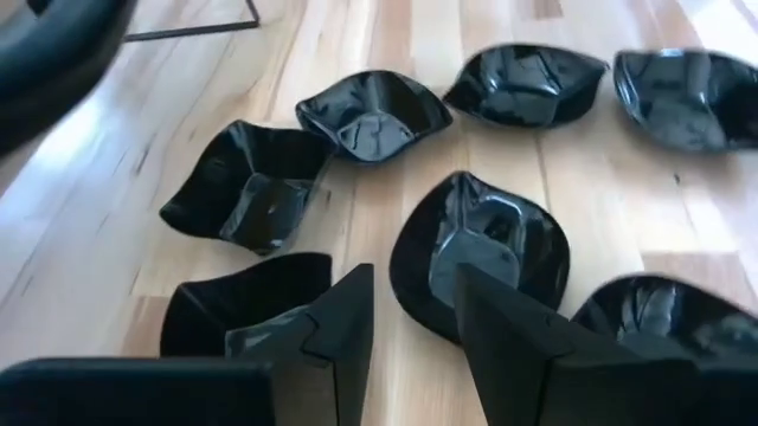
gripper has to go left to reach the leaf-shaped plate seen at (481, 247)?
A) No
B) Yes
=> A
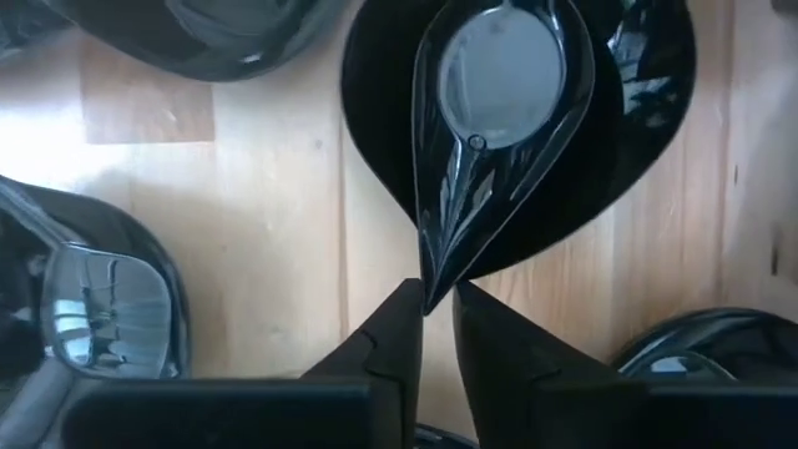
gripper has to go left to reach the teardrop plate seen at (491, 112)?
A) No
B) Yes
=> A
